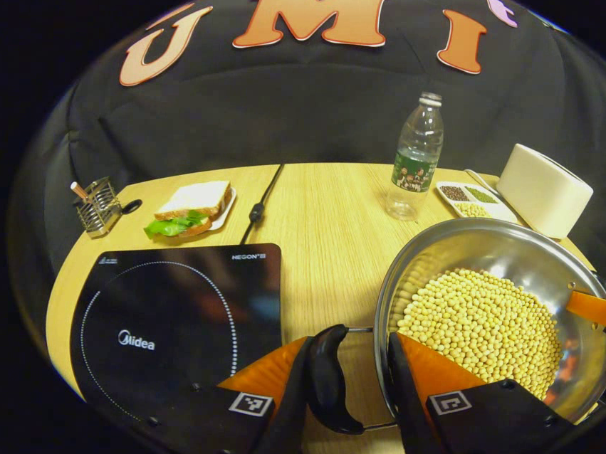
> Which is the more distant of pixel (428, 185) and pixel (305, 279)?
pixel (428, 185)
> Depth of pixel (360, 91) from the viewer? Roughly is fine.
46 cm
> From the camera, how far is pixel (396, 161)? Roughly is fine.
32 cm
